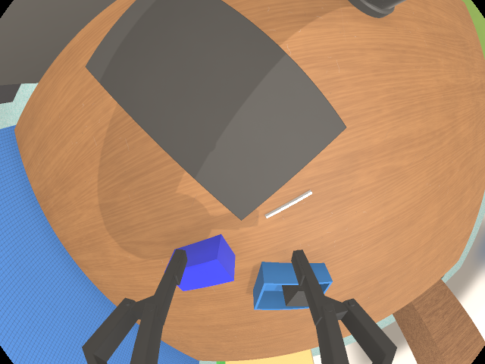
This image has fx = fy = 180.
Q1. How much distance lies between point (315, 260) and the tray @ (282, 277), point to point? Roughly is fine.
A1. about 0.07 m

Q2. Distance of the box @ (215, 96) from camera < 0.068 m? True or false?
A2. false

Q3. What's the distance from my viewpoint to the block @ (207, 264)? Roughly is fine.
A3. about 0.19 m

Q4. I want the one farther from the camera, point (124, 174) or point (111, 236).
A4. point (111, 236)

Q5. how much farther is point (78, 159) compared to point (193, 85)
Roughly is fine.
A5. about 0.09 m

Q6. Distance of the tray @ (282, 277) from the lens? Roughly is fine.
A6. about 0.23 m

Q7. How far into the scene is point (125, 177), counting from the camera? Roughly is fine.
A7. about 0.21 m

